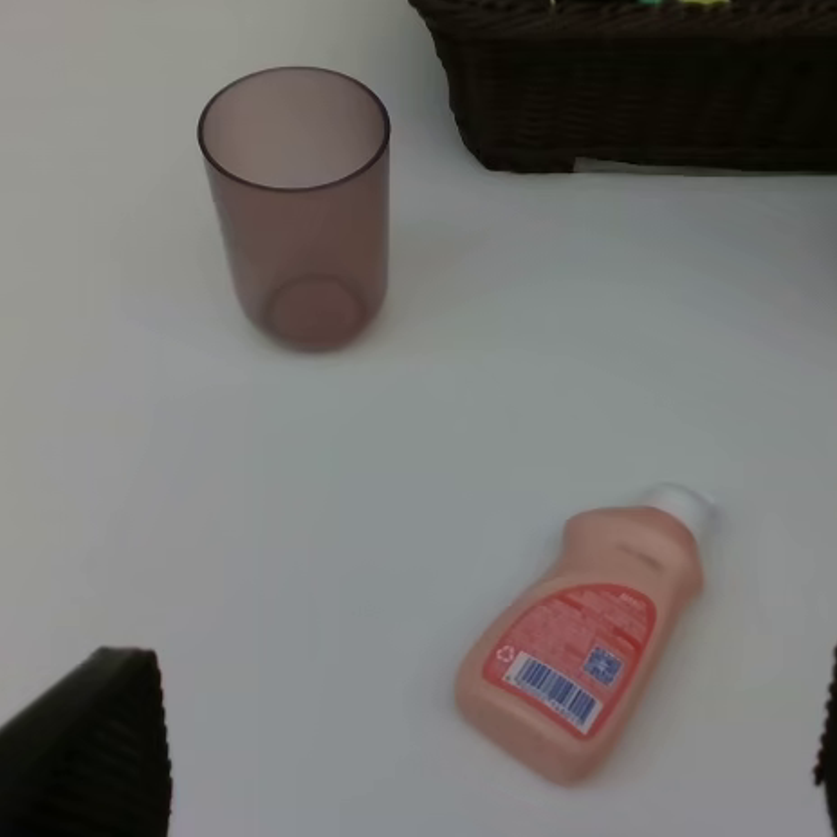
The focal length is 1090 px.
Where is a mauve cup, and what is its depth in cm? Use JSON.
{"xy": [293, 137], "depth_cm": 43.8}
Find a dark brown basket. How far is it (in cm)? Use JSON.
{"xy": [821, 71], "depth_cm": 47.4}
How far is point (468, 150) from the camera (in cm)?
53.9
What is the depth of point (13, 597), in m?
0.394
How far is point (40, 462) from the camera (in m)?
0.427
